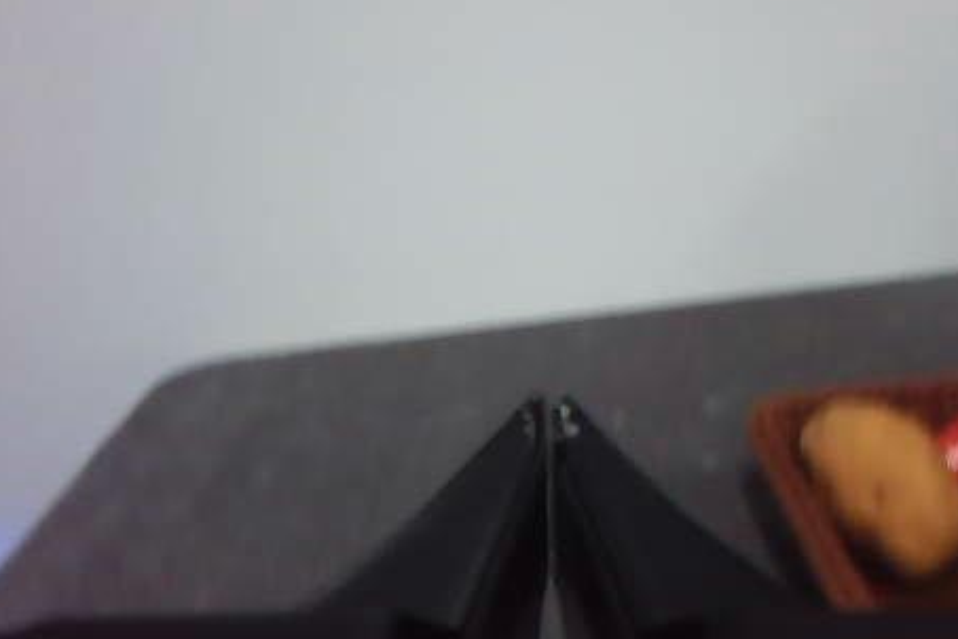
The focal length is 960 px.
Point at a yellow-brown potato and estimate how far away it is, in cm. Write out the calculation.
Pixel: (874, 458)
Endpoints: (838, 398), (939, 569)
Span in the image = √((939 - 838)² + (569 - 398)²) = 199 px
Actual span ≈ 9.3 cm
Distance from the camera = focal length · actual span / span in the image = 960 · 9.3 / 199 = 44.9 cm
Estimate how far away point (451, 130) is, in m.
0.775
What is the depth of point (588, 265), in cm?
81.3
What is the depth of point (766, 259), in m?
0.824
